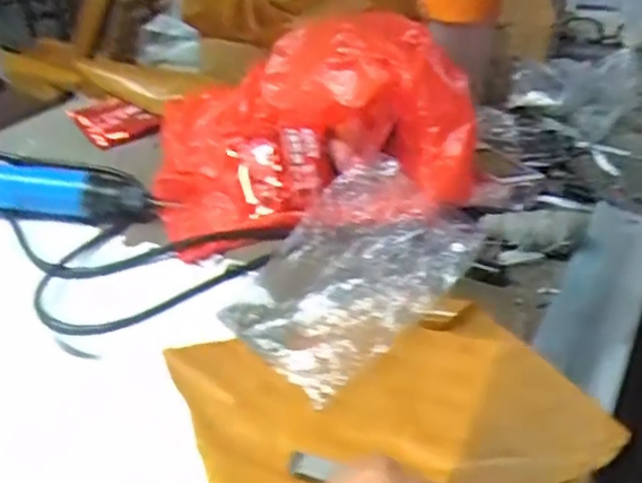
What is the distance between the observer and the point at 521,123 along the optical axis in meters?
0.689

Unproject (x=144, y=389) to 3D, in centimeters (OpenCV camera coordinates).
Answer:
(-10.2, 8.6, 40.7)

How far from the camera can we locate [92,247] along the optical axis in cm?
54.8

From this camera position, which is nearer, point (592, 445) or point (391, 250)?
point (592, 445)

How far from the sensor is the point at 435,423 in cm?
37.5

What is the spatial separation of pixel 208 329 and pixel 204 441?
0.100 meters

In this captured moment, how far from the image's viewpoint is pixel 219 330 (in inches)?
17.77

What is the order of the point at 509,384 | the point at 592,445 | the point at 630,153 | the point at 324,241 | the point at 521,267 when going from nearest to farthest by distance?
the point at 592,445 → the point at 509,384 → the point at 324,241 → the point at 521,267 → the point at 630,153

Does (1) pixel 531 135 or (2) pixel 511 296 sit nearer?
(2) pixel 511 296

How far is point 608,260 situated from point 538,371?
163 millimetres

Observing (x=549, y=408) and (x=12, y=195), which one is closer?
(x=549, y=408)

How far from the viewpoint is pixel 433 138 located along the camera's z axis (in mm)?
534

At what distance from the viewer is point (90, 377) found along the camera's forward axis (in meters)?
0.419

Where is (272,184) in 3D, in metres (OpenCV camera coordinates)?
(-0.038, -0.045, 0.561)

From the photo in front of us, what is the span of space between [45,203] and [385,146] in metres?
0.280

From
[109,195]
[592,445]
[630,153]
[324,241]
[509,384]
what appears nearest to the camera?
[592,445]

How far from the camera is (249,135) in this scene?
613mm

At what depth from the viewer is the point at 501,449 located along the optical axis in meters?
0.348

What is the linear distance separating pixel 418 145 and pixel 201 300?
0.213m

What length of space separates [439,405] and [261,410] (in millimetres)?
98

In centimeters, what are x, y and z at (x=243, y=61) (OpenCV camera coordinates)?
(-8.9, -20.7, 81.0)

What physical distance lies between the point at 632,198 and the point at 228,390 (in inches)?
15.48

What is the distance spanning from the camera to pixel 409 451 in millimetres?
361
